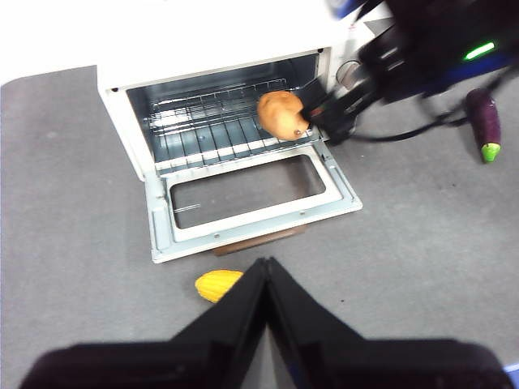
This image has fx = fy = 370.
> how far forward along the tool axis is the yellow corn cob near (215, 283) relative to the finger tips
Reply in plain English.
The approach depth from the fingertips to the yellow corn cob near (215, 283) is about 284 mm.
> Going 800 mm along the direction the fingers point: short of the potato near (280, 107) still? Reply YES or NO.
NO
> lateral delta fingertips to the yellow corn cob near (215, 283)
Reply in plain English.
Seen from the wrist camera, the yellow corn cob near (215, 283) is offset from the fingertips by 63 mm left.
> Where is the potato near (280, 107) left-right relative to the gripper fingers, and how far? Reply in plain English.
The side-to-side move that centers the gripper on the potato near (280, 107) is 18 mm right.
